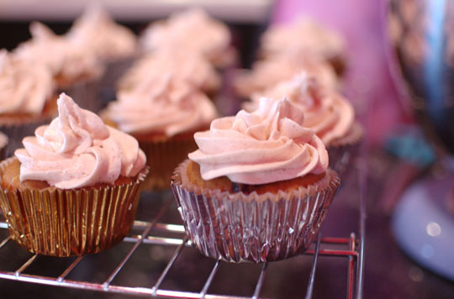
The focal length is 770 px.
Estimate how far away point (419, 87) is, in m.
0.44
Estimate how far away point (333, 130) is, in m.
0.40
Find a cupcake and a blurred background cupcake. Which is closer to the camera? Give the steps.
Cupcake: pixel (256, 186), depth ~ 31.9 cm
Blurred background cupcake: pixel (320, 115), depth ~ 39.7 cm
Depths: 31.9 < 39.7
Closer to the camera: cupcake
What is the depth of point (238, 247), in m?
0.32
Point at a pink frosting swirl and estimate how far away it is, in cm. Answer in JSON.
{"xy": [260, 146], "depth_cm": 32.2}
